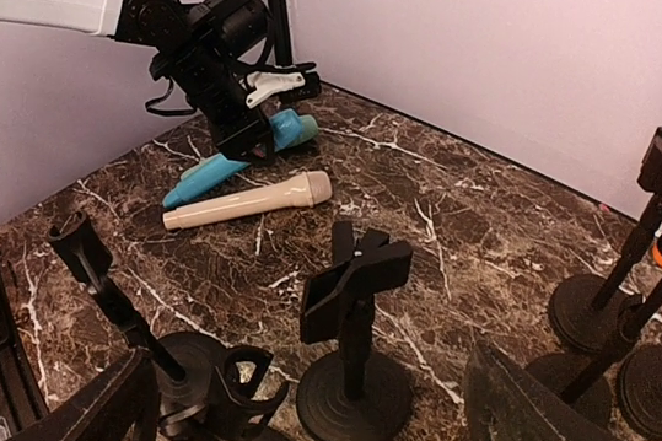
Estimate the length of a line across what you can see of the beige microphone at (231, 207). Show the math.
Actual size ≈ 23.2 cm
Opposite edges: (165, 224), (331, 183)
Apparent size = √((331 − 165)² + (224 − 183)²) = 171 px
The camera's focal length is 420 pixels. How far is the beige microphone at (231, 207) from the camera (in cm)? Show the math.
Distance = focal length × actual size / apparent size = 420 × 23.2 / 171 = 57.0 cm
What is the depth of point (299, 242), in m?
0.530
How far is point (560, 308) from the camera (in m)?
0.391
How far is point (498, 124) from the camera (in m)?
0.641
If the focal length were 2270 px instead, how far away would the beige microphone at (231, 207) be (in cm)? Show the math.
Distance = focal length × actual size / apparent size = 2270 × 23.2 / 171 = 308.0 cm
